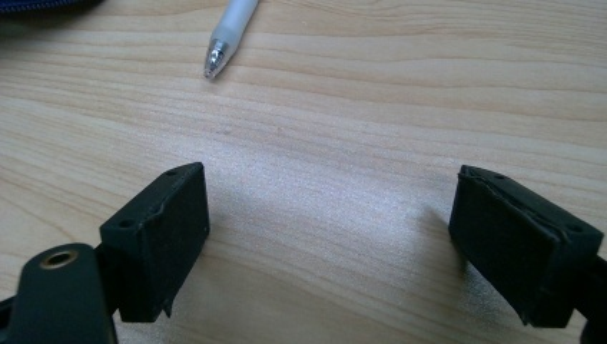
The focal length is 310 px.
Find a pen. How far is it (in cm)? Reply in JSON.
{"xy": [226, 36], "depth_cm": 12.9}
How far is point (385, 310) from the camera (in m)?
0.091
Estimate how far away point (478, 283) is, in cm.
9.4
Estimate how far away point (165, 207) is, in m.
0.068
